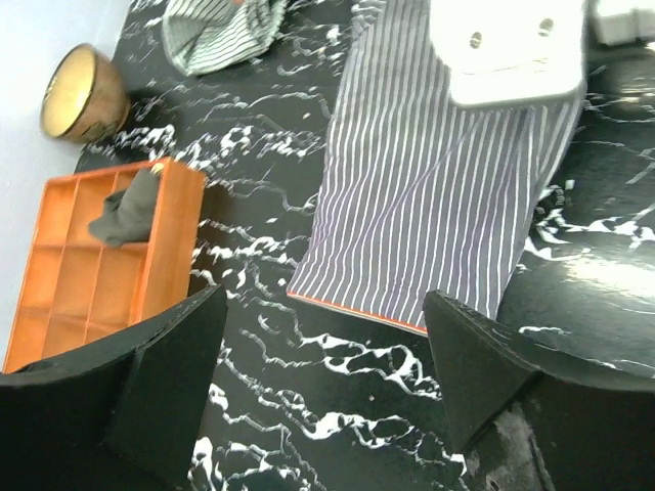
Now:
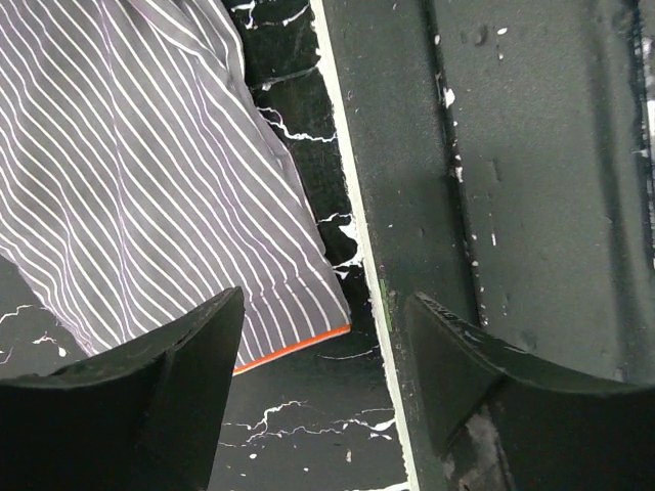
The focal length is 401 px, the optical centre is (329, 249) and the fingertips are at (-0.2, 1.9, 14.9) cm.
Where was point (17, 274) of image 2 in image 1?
[324, 171]
